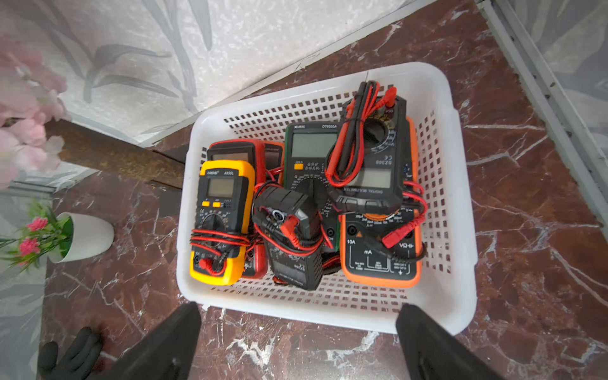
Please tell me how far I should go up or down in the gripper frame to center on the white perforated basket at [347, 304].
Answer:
Down: 12.1 cm.
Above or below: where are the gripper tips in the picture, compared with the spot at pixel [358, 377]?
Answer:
Above.
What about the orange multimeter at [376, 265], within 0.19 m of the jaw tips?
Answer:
Yes.
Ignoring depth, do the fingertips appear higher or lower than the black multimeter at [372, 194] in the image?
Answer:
Lower.
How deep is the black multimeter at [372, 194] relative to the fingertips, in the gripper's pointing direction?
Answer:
10.5 cm.
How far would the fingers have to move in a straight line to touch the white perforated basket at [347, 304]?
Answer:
16.4 cm.
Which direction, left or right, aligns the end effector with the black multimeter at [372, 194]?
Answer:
Right.
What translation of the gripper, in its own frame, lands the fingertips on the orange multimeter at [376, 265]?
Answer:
Right: 7.7 cm; down: 6.7 cm; forward: 9.5 cm.
